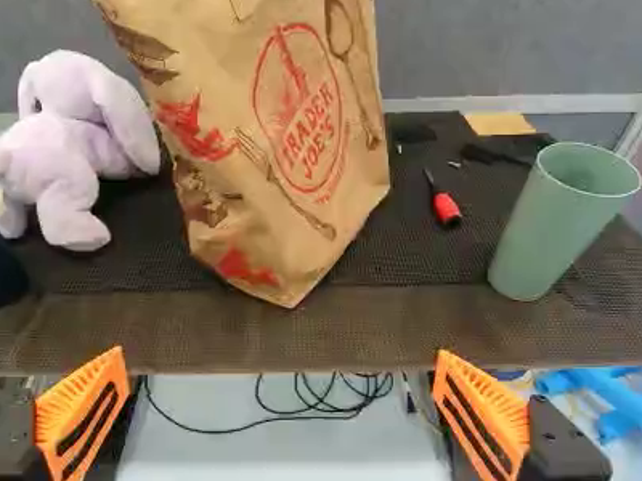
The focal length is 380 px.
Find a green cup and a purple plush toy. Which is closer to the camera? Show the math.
Green cup: at (556, 236), depth: about 39.2 cm
Purple plush toy: at (61, 154), depth: about 52.6 cm
Depths: 39.2 < 52.6
Closer: green cup
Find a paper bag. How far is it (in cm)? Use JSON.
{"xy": [283, 122], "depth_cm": 43.7}
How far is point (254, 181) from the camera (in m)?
0.36
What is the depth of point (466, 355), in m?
0.43
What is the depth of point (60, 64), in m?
0.55
